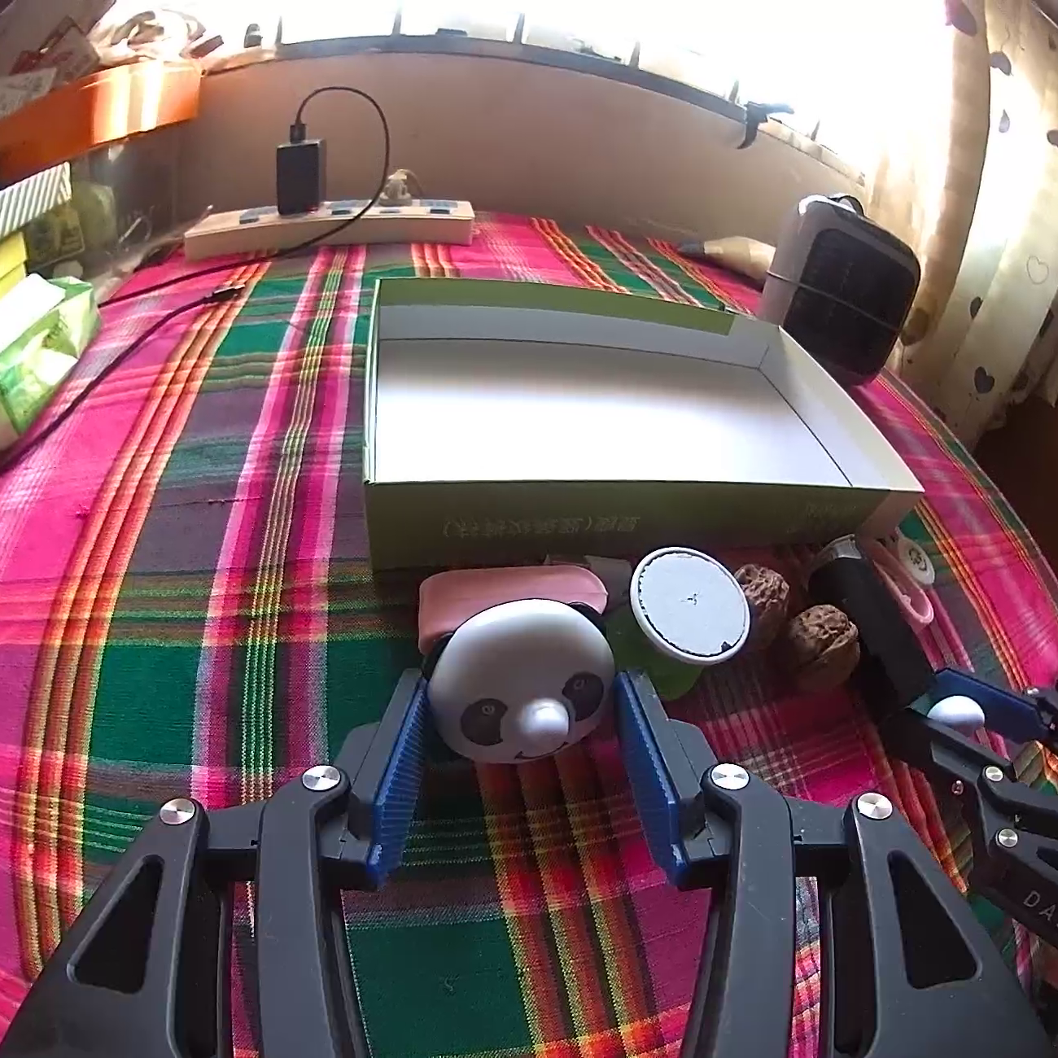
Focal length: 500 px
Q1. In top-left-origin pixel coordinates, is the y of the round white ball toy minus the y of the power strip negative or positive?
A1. Positive

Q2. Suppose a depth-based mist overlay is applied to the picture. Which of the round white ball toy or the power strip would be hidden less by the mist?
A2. The round white ball toy

